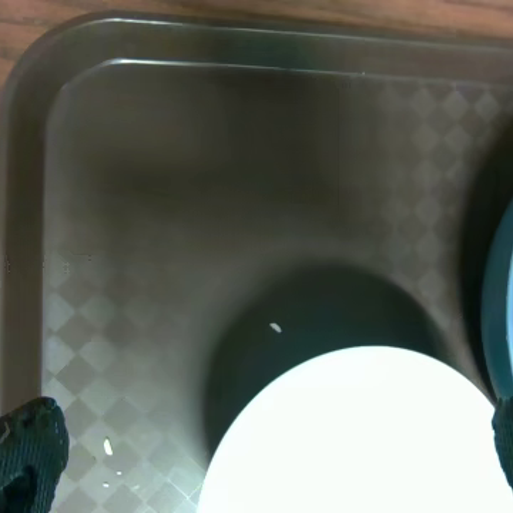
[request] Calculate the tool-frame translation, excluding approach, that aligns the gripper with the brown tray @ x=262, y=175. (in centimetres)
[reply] Move the gripper 0.6 centimeters left and 1.3 centimeters up.
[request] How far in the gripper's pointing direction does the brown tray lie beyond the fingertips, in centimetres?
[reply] That'd be 13.3 centimeters.
